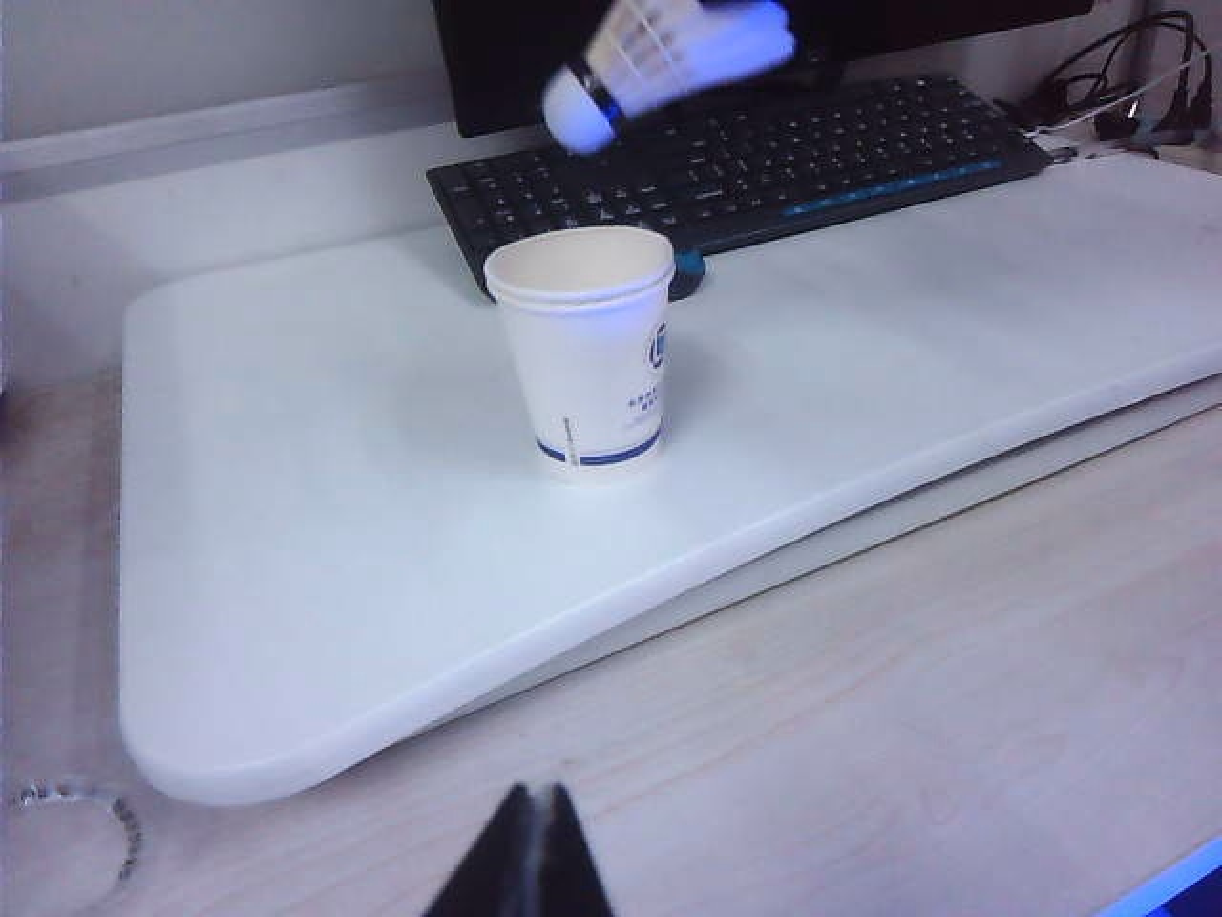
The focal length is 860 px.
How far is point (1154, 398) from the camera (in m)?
0.436
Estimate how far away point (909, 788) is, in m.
0.304
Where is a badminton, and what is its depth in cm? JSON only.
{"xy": [659, 58], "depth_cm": 30.8}
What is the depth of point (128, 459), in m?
0.416
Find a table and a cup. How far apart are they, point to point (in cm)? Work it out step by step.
Table: at (344, 516), depth ≈ 36.4 cm
Cup: at (583, 350), depth ≈ 32.3 cm
Difference across the image ≈ 12.1 cm
Depth difference = 36.4 − 32.3 = 4.1 cm
Straight-line distance = √(difference across the image² + depth difference²) = √(12.1² + 4.1²) = 12.8 cm
